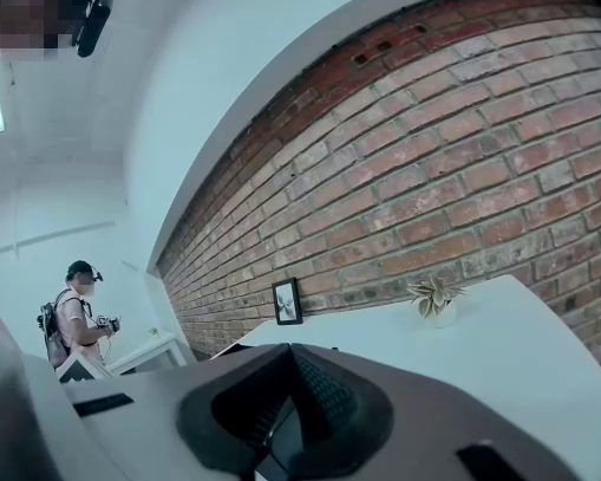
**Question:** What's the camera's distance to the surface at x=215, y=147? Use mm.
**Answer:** 577 millimeters

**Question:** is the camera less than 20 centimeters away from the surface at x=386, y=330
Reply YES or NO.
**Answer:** NO

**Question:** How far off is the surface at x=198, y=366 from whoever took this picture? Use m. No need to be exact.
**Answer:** 0.06 meters

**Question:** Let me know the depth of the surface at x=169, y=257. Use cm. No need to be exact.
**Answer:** 132 centimeters

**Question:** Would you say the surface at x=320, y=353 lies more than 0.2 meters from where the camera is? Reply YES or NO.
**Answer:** NO

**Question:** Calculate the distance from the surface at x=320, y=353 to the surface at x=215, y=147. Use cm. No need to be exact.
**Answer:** 71 centimeters

